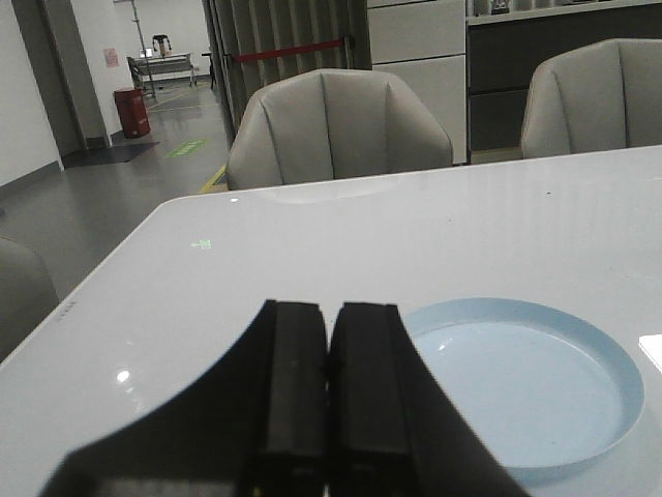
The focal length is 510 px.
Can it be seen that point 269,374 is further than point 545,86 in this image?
No

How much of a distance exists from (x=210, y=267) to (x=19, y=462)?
307 millimetres

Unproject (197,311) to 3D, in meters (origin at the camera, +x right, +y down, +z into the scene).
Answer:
(-0.142, 0.090, 0.534)

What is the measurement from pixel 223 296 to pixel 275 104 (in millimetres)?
698

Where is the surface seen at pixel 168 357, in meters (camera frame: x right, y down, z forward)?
(-0.148, 0.119, 0.460)

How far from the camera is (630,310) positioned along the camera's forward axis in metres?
0.440

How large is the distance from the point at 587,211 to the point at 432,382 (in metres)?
0.644

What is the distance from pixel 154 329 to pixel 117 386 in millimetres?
86

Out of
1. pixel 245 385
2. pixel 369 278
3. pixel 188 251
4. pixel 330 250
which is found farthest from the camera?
pixel 188 251

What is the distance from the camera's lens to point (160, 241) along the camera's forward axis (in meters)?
0.743

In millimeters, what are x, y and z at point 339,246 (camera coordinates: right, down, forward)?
(10, 27, 644)

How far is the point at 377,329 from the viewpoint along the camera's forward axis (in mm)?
102

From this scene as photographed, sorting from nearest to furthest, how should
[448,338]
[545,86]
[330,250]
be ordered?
[448,338], [330,250], [545,86]

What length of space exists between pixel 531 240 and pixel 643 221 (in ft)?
0.453

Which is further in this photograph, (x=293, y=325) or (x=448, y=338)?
(x=448, y=338)

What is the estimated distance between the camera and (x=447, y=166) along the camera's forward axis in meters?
1.079

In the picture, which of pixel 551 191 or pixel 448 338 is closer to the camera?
pixel 448 338

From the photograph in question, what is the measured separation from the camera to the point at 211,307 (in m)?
0.538

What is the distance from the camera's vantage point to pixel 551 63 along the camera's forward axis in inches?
41.89

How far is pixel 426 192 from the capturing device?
2.644 ft

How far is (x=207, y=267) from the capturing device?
63.7 centimetres

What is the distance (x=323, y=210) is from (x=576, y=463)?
535 millimetres

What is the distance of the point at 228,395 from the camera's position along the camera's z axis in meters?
0.079
